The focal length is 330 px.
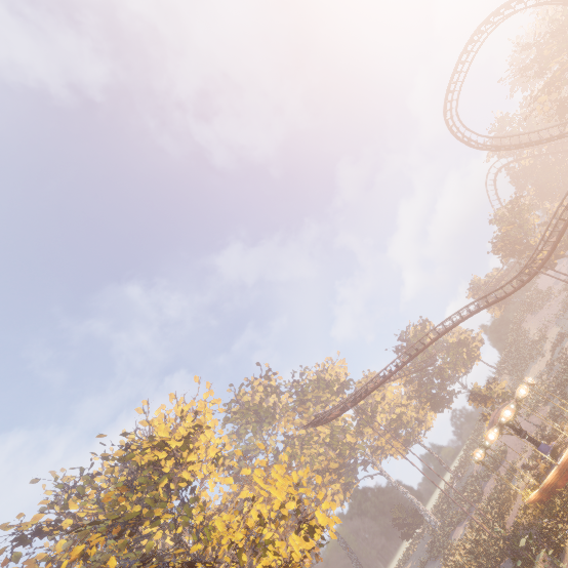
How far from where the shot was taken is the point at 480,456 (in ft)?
78.8

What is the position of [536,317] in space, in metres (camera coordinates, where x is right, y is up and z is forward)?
(48.33, -6.33, 62.77)

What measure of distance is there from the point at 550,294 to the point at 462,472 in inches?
1439

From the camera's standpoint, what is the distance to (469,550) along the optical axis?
27.7m

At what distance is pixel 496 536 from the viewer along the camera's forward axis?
90.3 ft

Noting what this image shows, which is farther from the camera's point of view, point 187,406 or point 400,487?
point 400,487

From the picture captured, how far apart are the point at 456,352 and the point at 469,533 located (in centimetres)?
3057

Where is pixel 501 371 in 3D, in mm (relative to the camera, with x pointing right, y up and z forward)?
(42489, -17056, 64276)

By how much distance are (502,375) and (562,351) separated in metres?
23.4

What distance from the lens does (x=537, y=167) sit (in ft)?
225

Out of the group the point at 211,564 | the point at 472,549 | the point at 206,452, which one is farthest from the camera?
the point at 472,549

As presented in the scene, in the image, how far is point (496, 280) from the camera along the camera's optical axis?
68.5 meters

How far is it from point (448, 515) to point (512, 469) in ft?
71.2

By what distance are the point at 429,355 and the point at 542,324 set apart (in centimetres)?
2050

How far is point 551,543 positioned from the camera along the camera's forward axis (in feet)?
58.9

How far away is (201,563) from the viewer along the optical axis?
1279cm

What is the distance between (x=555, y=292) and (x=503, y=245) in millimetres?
21940

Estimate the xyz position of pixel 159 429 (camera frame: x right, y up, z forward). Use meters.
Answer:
(-7.35, -8.55, 19.58)

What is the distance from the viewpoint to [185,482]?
17.1 m

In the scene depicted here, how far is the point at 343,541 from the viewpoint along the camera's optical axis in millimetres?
54208

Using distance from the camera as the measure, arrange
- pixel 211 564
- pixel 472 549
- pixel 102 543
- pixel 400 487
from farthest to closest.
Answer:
pixel 400 487 → pixel 472 549 → pixel 102 543 → pixel 211 564

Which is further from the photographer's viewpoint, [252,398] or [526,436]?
[252,398]

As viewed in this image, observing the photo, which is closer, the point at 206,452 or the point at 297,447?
the point at 206,452
